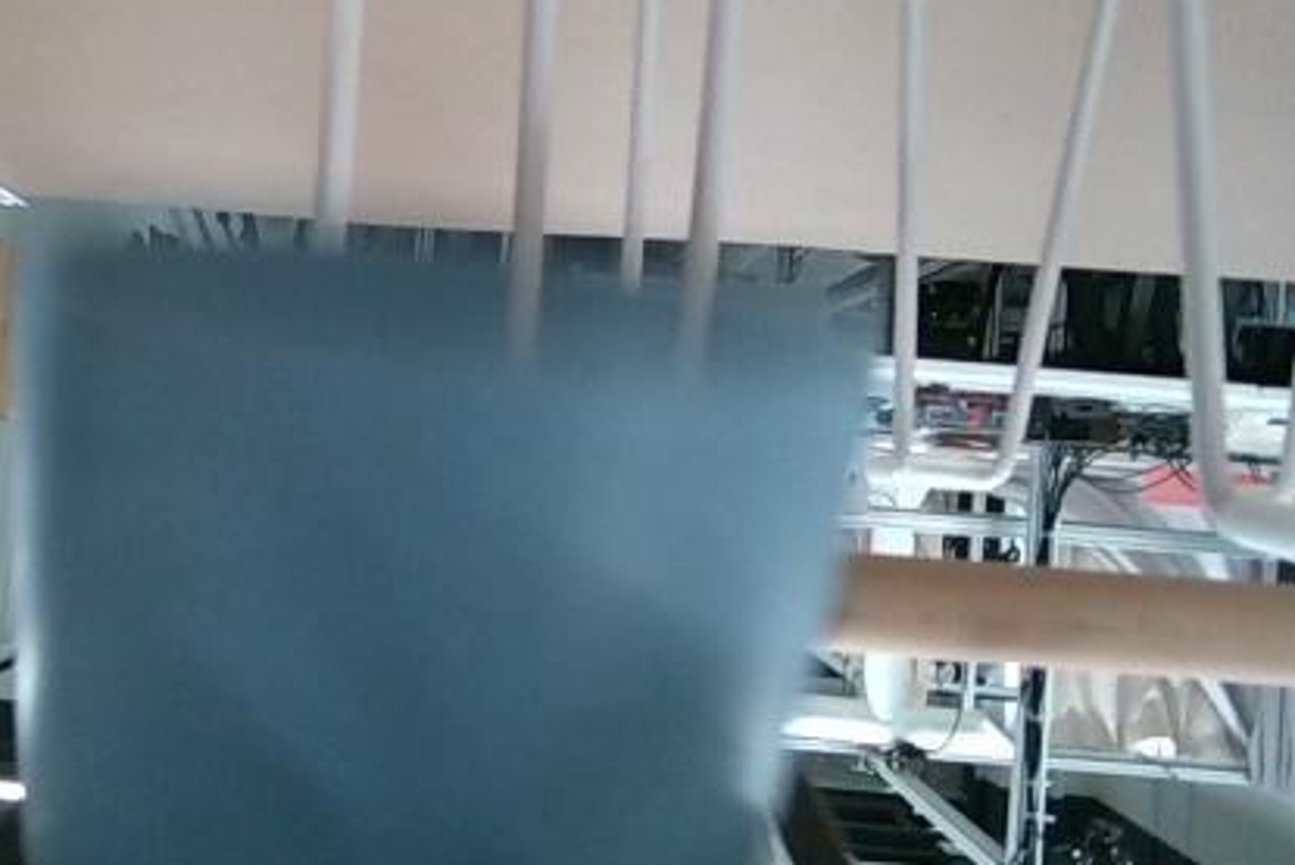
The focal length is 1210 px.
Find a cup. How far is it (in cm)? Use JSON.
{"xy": [416, 672], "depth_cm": 8.9}
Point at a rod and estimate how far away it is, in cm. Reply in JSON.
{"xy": [1146, 629], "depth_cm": 15.7}
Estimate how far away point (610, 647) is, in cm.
9.1
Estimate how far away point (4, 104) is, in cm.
61.3
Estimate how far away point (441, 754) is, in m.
0.091
